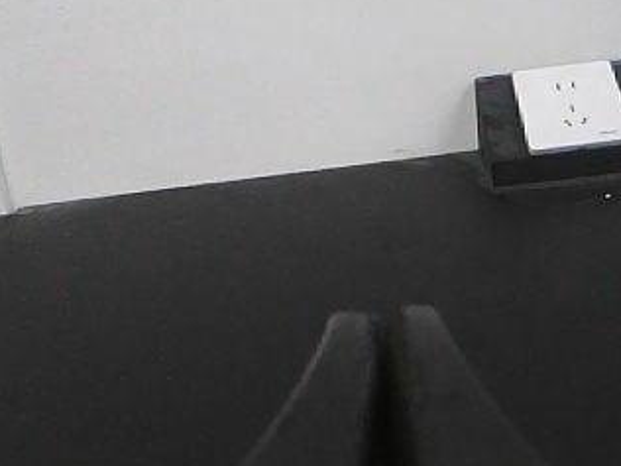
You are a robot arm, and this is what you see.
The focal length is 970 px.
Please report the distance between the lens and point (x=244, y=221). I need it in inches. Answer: 31 in
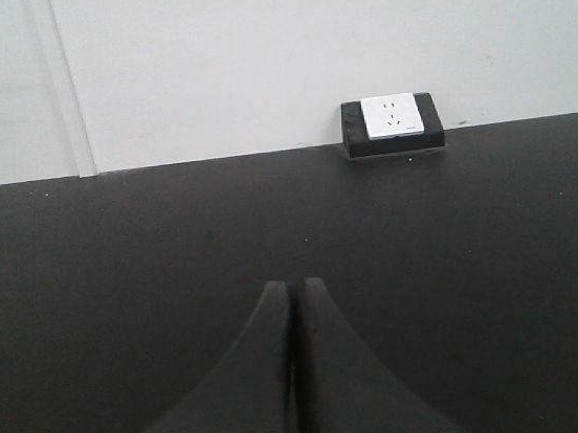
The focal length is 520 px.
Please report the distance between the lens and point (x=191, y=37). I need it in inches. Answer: 31 in
